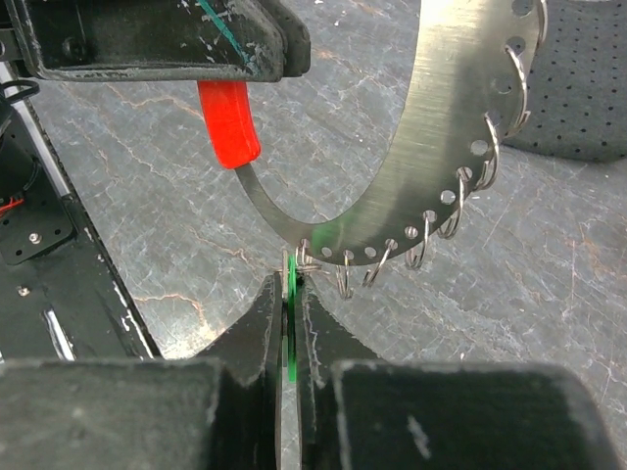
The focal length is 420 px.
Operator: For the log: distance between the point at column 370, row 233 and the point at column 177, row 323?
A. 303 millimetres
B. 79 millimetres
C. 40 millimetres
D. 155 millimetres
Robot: A.
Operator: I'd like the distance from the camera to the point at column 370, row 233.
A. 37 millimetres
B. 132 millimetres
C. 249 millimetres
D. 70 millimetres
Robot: B.
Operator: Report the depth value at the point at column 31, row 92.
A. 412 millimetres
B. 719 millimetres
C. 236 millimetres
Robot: A.
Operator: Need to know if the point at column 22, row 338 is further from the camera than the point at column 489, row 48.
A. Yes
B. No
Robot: A.
